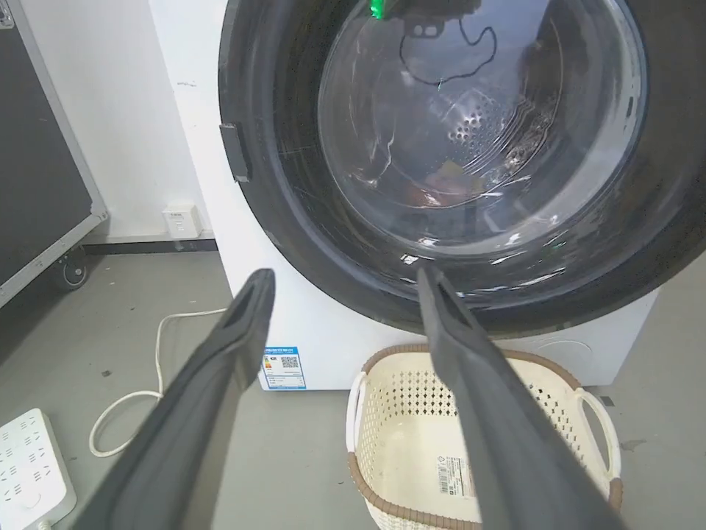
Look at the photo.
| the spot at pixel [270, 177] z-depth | 39.8 centimetres. |
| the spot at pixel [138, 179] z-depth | 104.6 centimetres. |
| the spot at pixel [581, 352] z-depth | 56.5 centimetres. |
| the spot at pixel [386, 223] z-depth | 47.4 centimetres. |
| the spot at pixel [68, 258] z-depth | 102.2 centimetres. |
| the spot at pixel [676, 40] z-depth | 30.5 centimetres. |
